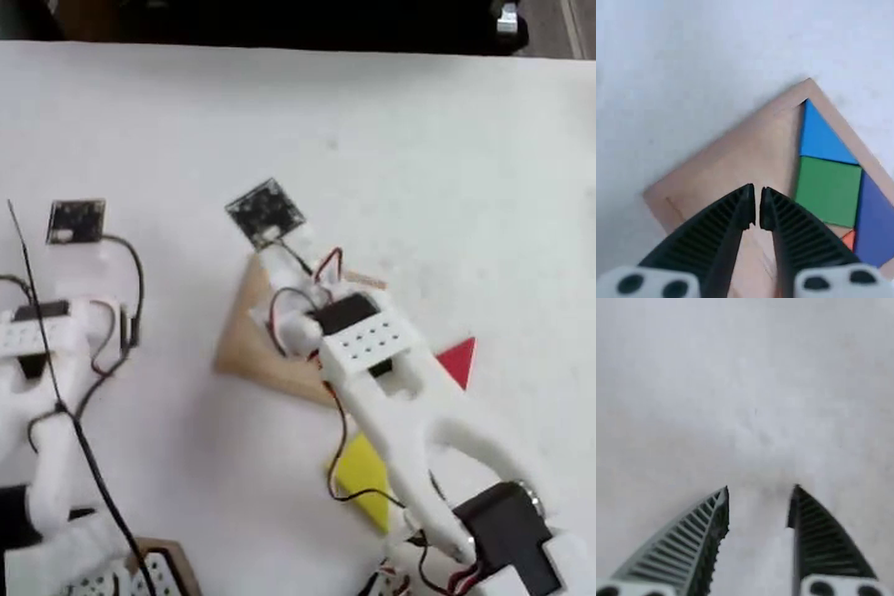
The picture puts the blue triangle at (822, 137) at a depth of six inches.
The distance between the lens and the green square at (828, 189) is six inches.
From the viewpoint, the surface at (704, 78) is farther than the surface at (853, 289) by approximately four inches.
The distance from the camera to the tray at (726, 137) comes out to six inches.
